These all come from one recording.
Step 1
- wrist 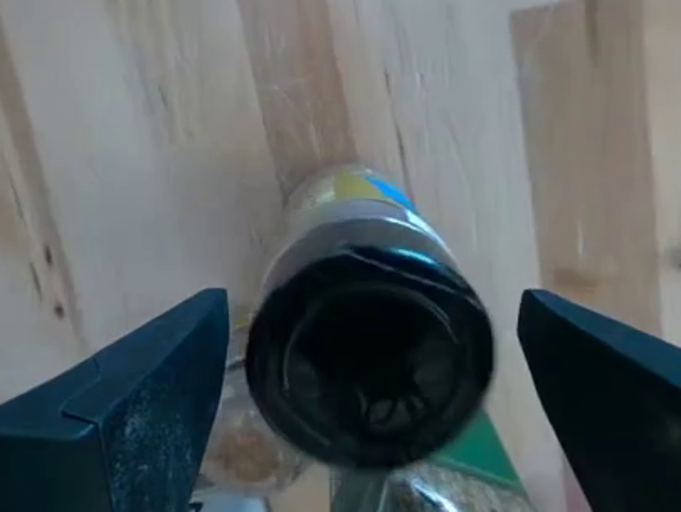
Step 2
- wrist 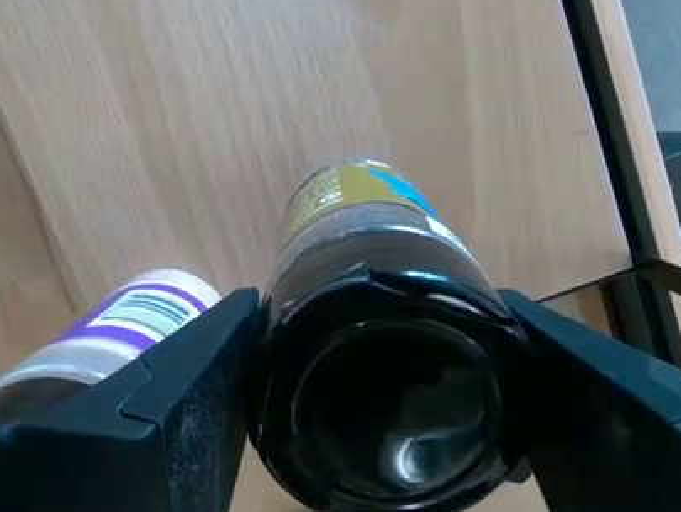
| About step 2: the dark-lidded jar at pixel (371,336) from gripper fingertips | 2.9 centimeters |
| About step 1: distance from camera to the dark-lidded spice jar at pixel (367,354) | 8.8 centimeters |
